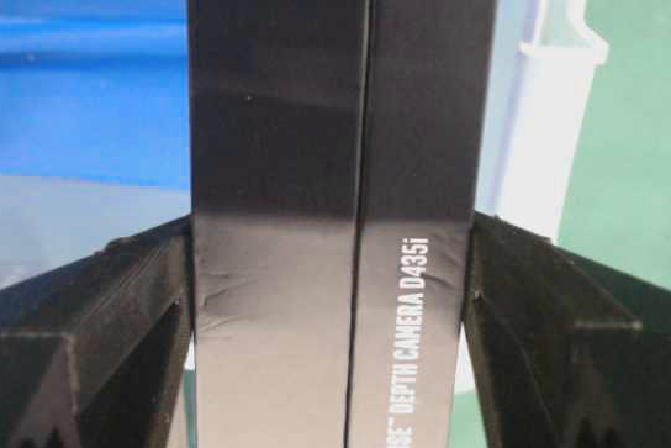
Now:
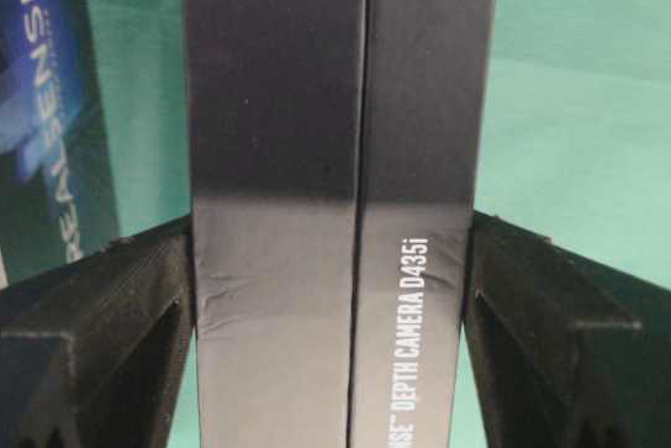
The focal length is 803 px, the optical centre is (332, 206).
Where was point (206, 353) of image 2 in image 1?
moved
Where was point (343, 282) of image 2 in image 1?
moved
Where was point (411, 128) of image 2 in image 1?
moved
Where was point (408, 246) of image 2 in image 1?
moved
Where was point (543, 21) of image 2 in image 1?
hidden
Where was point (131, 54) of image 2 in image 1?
hidden
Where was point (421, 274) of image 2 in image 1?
moved
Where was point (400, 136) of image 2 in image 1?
moved
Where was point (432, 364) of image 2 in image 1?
moved
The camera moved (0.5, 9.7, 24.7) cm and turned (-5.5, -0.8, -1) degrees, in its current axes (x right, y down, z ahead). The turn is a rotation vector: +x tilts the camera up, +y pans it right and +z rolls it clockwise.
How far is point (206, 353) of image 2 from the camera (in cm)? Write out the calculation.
Same point in image 1: it moved, so can't triangulate
Depth by eye ≈ 15.5 cm
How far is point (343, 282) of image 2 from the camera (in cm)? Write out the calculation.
Same point in image 1: it moved, so can't triangulate
Depth by eye ≈ 14.9 cm
